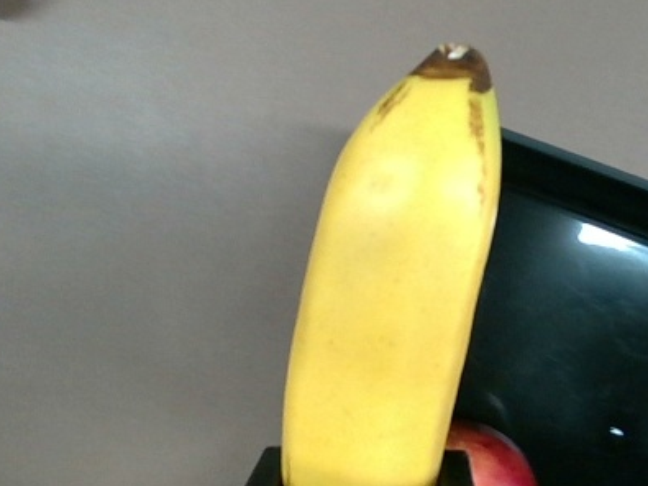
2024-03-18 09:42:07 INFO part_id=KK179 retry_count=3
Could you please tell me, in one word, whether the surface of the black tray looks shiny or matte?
Shiny
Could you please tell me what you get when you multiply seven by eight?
Seven multiplied by eight is 56.
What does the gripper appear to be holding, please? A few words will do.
A banana
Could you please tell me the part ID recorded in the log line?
It is KK179
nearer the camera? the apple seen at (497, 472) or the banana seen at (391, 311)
The banana.
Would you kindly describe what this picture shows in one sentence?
A yellow banana is held upright in front of the camera, with part of a red fruit and a black tray behind it on a plain grey surface.
